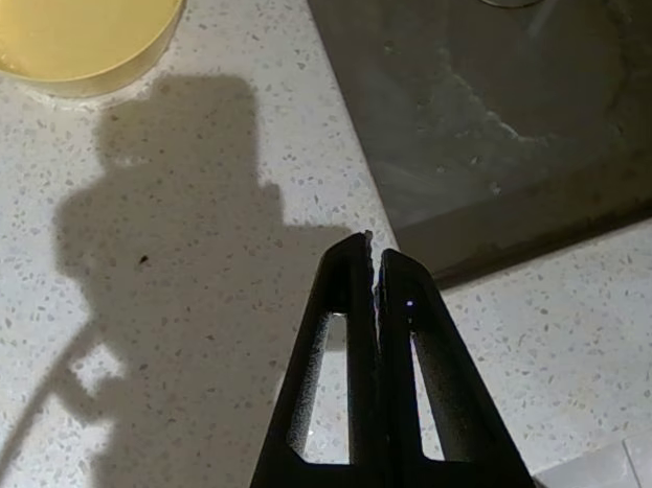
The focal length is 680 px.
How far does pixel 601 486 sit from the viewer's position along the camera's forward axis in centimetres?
123.4

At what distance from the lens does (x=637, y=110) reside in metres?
0.638

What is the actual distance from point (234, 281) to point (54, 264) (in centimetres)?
8.7

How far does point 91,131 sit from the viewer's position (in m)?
0.341

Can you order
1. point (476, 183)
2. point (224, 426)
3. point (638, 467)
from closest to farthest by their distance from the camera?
point (224, 426)
point (476, 183)
point (638, 467)

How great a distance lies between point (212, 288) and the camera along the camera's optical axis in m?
0.331

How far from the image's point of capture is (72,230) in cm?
32.9

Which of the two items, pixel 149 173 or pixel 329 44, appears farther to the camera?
pixel 329 44

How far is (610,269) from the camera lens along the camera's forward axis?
359 mm

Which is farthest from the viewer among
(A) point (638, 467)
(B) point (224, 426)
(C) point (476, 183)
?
(A) point (638, 467)

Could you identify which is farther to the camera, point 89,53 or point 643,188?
point 643,188

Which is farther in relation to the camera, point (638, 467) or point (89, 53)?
point (638, 467)

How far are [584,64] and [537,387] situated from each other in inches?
16.01

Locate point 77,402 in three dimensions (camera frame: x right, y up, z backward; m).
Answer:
(-0.117, -0.075, -0.313)

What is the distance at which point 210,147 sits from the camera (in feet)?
1.137

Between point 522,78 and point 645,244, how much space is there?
31.0 centimetres

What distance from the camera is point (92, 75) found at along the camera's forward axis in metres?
0.300

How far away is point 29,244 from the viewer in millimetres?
325

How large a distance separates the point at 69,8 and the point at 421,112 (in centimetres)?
34.5

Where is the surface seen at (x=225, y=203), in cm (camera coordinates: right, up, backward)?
(-5.0, 2.0, -34.1)

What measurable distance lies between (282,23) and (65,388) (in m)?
0.217

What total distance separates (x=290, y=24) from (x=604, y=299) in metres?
0.218

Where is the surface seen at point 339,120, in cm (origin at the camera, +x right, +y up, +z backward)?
(0.7, 6.4, -35.9)
